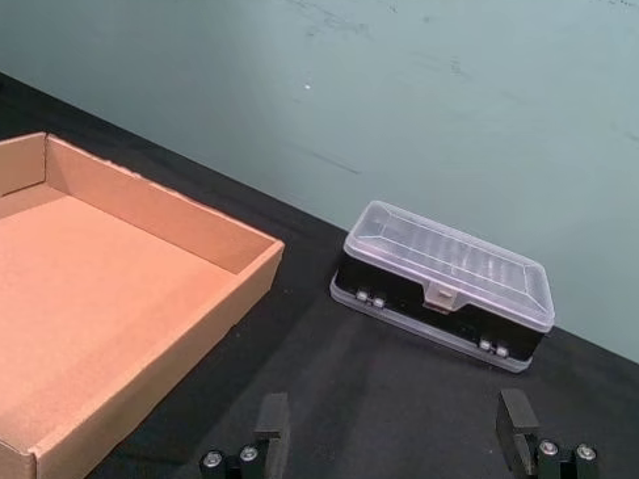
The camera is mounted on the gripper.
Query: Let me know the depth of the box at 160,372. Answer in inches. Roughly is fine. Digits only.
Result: 10
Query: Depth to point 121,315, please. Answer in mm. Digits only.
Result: 305
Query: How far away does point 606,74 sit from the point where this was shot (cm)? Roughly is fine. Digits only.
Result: 57
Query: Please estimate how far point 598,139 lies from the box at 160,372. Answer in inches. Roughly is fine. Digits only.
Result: 23
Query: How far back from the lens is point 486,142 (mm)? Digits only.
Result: 658
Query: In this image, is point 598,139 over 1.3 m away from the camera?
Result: no
